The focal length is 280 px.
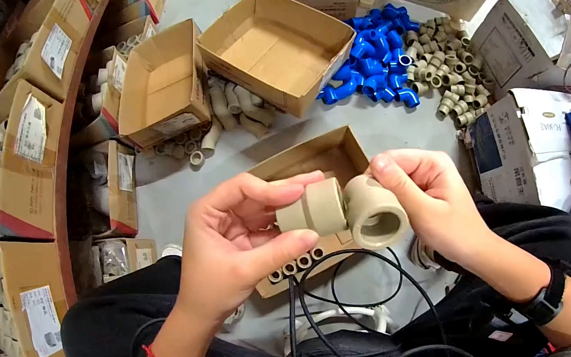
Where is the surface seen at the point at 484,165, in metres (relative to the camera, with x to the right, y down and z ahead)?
(0.453, -0.040, 0.522)

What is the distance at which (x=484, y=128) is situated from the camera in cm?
50.2

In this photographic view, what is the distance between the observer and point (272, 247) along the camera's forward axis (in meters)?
0.156

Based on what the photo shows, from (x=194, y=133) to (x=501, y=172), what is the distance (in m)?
0.713

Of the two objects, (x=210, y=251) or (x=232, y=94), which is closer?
(x=210, y=251)

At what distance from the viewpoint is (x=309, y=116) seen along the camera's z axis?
25.67 inches

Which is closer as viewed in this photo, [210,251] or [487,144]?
[210,251]

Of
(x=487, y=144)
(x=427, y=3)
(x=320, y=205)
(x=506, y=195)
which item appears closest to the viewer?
(x=320, y=205)

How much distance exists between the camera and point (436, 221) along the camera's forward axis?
15.2 centimetres

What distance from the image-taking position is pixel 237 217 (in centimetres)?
18.4

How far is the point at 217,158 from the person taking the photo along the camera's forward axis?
0.664m

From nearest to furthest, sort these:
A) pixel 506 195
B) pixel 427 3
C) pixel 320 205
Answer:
pixel 320 205
pixel 506 195
pixel 427 3

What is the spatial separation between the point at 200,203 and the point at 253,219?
43 mm

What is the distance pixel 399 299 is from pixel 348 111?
471 millimetres

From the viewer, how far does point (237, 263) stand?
6.04 inches

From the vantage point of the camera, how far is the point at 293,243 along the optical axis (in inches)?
6.19

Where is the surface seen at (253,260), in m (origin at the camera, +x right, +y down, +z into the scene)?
(-0.019, 0.046, 0.154)

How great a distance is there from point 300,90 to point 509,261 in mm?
496

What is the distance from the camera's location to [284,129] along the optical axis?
63.8cm

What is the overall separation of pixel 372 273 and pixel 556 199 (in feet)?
1.445

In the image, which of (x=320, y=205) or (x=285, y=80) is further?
(x=285, y=80)

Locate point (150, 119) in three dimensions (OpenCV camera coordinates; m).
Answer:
(-0.348, -0.151, 0.635)

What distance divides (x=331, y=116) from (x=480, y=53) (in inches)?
18.78
